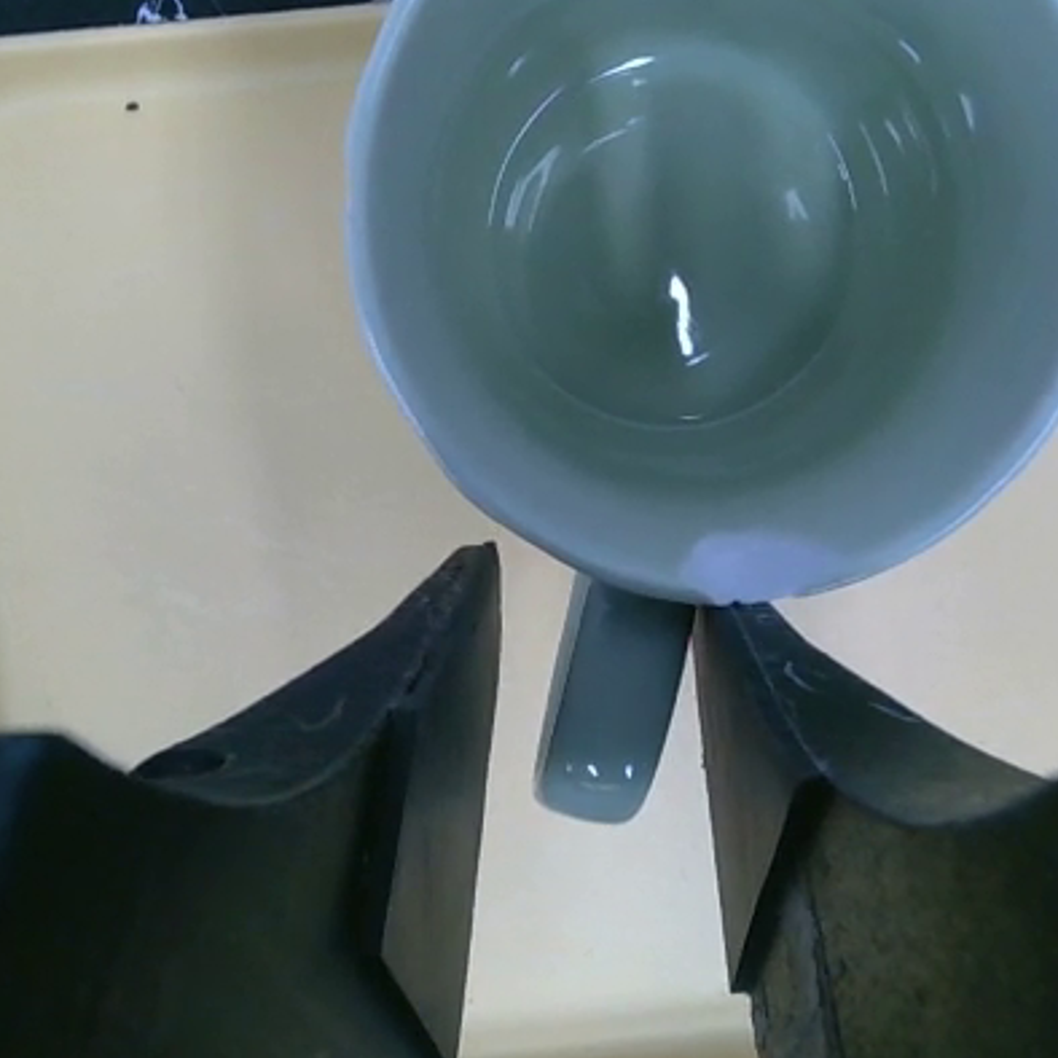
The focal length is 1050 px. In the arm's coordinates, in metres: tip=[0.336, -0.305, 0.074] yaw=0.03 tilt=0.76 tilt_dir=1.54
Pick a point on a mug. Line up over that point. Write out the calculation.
Mug: pixel (739, 140)
Spot straight below the gripper: (602, 583)
Error right in the image ≈ 0.018 m
Error up in the image ≈ 0.061 m
Image right, in the arm's axes = (cos(yaw), sin(yaw)) = (cos(0.03), sin(0.03)) = (1.000, 0.030)
Image up, in the arm's axes = (-sin(yaw), cos(yaw)) = (-0.030, 1.000)
Move = error right × image right + error up × image up = 0.018 × (1.000, 0.030) + 0.061 × (-0.030, 1.000) = (0.016, 0.062) m
Goal = tip + move = (0.336, -0.305) + (0.016, 0.062) = (0.352, -0.243) m
Length of the move = √(0.016² + 0.062²) = 0.064 m
Already lined up (within 0.02 m)? 0.064 ≥ 0.02, so no
